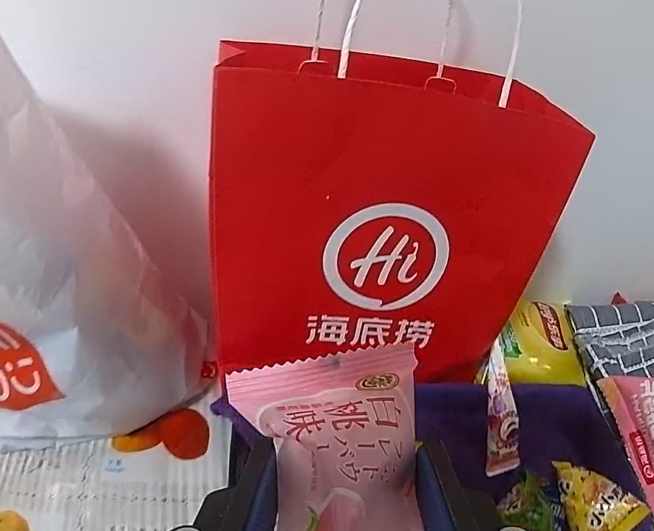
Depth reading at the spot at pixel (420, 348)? Somewhere near 345 millimetres.
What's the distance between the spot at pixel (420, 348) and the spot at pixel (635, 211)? The distance is about 334 millimetres.
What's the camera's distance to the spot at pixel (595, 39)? Its depth is about 320 millimetres.
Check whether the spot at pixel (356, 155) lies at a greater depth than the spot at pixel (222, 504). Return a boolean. True
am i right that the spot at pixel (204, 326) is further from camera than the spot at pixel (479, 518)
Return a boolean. True
